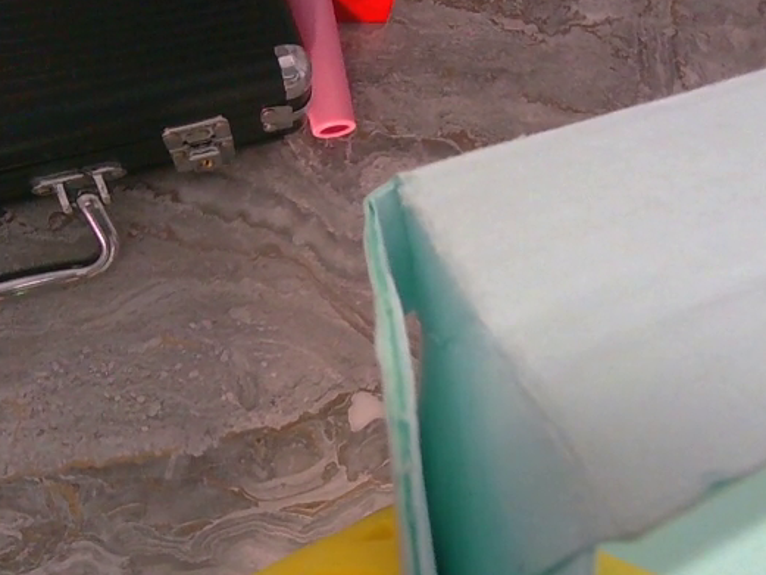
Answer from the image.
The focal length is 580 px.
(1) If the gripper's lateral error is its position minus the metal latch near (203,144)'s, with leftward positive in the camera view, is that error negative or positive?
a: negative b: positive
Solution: a
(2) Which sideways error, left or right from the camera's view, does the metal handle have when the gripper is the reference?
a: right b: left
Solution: b
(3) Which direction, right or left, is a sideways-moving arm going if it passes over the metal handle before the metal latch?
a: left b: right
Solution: b
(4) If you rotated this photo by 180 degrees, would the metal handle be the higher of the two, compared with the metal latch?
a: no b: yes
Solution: b
